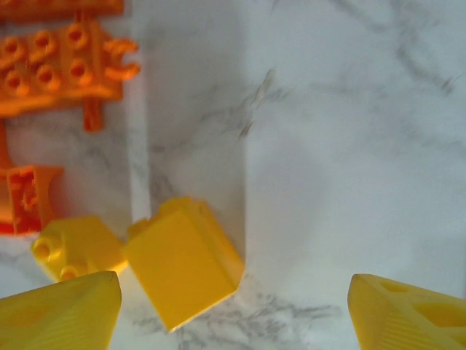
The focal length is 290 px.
Working right-to-left across the frame, which of the studded yellow brick at (73, 249) and the smooth-faced yellow brick at (186, 270) gets handled last, the studded yellow brick at (73, 249) or the smooth-faced yellow brick at (186, 270)? Format: JSON
Answer: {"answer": "the studded yellow brick"}
Which way do you tap the studded yellow brick at (73, 249), left or right in this view, to close the gap between it and the smooth-faced yellow brick at (186, 270)? Format: JSON
Answer: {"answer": "right"}
